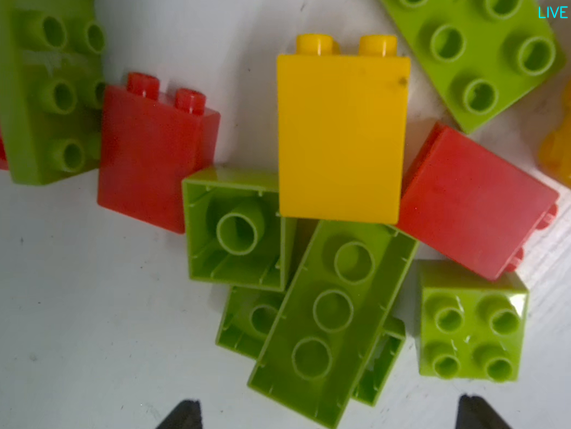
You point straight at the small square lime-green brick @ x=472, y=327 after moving 5 cm right and 0 cm up.
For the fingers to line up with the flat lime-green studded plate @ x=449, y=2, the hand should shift 3 cm right.
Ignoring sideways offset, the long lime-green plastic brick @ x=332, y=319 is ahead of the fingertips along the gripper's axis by 3 cm.
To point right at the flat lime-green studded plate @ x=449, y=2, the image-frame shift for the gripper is up.
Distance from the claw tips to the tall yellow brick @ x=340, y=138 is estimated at 7 cm.
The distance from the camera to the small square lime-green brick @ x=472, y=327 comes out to 12 cm.
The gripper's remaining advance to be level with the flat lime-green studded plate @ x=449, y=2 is 5 cm.
